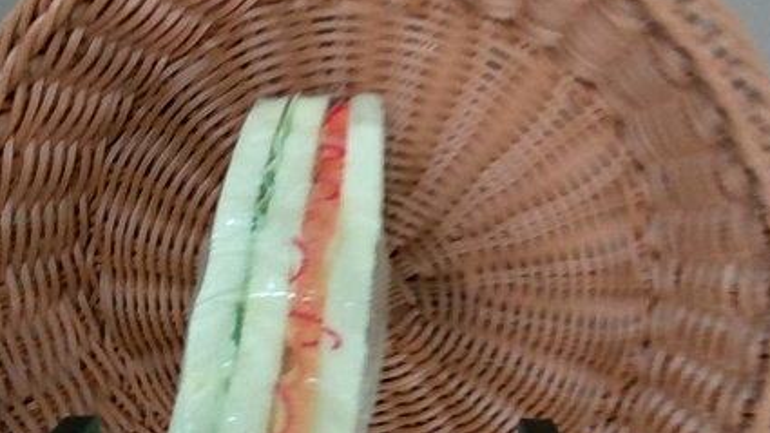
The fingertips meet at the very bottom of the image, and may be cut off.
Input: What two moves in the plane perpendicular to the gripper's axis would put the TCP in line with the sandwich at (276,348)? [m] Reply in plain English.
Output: In the wrist camera view, aligning the jaws with the sandwich at (276,348) takes a move of 0.012 m to the left and 0.008 m up.
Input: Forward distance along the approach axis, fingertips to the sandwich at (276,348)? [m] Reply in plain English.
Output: Moving straight along its axis, the tool tip reaches the level of the sandwich at (276,348) after 0.029 m.
